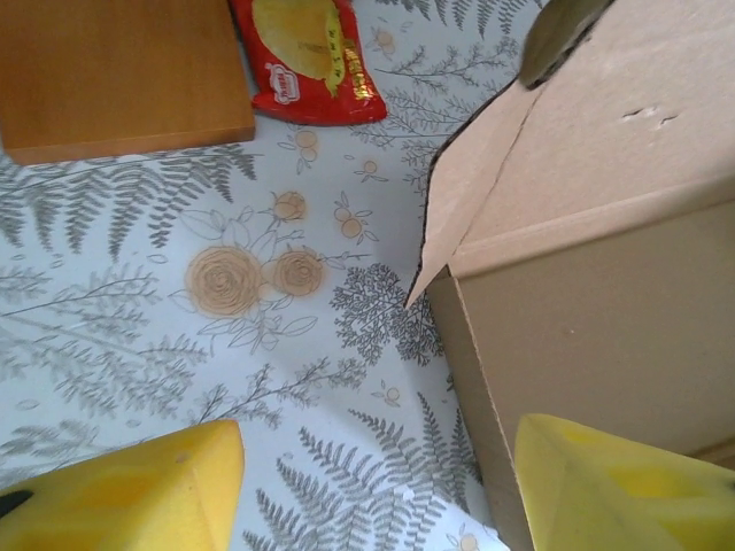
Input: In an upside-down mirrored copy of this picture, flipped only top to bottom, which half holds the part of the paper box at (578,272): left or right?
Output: right
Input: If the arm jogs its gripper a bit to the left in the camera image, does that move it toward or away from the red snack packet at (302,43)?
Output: toward
